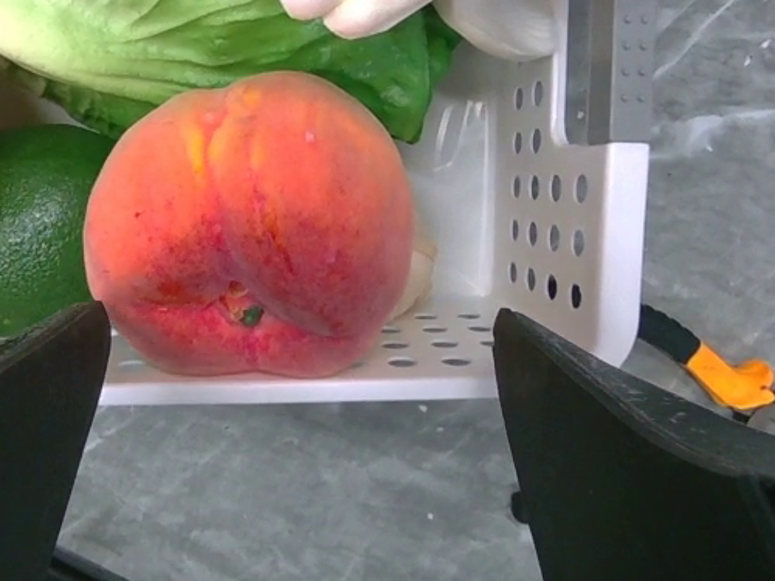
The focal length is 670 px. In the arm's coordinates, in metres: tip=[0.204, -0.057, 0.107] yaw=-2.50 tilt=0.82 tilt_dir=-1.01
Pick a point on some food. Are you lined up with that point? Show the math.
Food: at (248, 213)
Going straight down, the gripper lands at: (299, 322)
Error right in the image ≈ -0.011 m
Error up in the image ≈ 0.025 m
Image right, in the arm's axes = (cos(yaw), sin(yaw)) = (cos(-2.50), sin(-2.50)) = (-0.801, -0.598)
Image up, in the arm's axes = (-sin(yaw), cos(yaw)) = (0.598, -0.801)
Move = error right × image right + error up × image up = -0.011 × (-0.801, -0.598) + 0.025 × (0.598, -0.801) = (0.024, -0.013) m
Target = tip + move = (0.204, -0.057) + (0.024, -0.013) = (0.228, -0.070) m
Distance to move = √(0.024² + (-0.013)²) = 0.027 m
Lined up (within 0.02 m)? 0.027 ≥ 0.02, so no
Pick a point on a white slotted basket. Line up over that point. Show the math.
White slotted basket: at (527, 177)
Going straight down, the gripper lands at: (299, 322)
Error right in the image ≈ 0.076 m
Error up in the image ≈ 0.035 m
Image right, in the arm's axes = (cos(yaw), sin(yaw)) = (cos(-2.50), sin(-2.50)) = (-0.801, -0.598)
Image up, in the arm's axes = (-sin(yaw), cos(yaw)) = (0.598, -0.801)
Move = error right × image right + error up × image up = 0.076 × (-0.801, -0.598) + 0.035 × (0.598, -0.801) = (-0.040, -0.073) m
Target = tip + move = (0.204, -0.057) + (-0.040, -0.073) = (0.164, -0.130) m
Distance to move = √((-0.040)² + (-0.073)²) = 0.083 m
Lined up before the move (within 0.02 m)? 0.083 ≥ 0.02, so no
